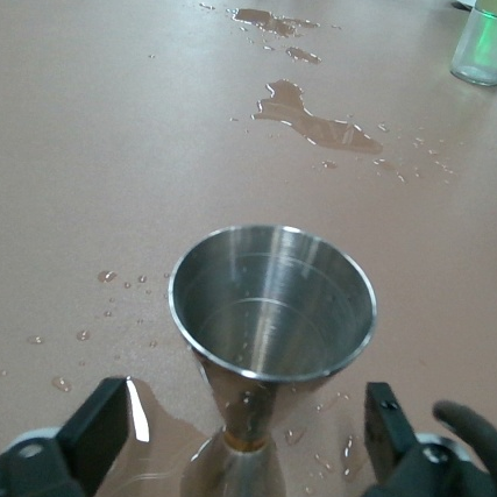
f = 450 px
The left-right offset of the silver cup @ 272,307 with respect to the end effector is 1.0 cm to the right.
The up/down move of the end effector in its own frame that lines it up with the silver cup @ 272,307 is 4.4 cm up.
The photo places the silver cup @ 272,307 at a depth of 13.5 cm.
